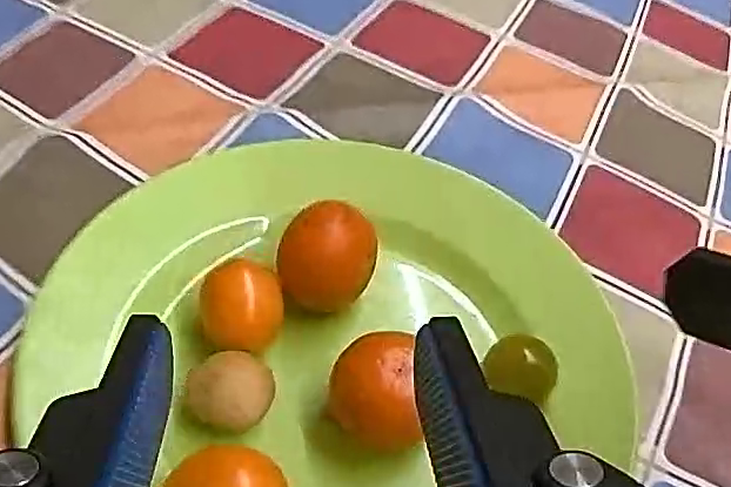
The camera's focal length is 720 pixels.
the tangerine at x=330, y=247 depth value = 25.7 cm
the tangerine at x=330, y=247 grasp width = 3.7 cm
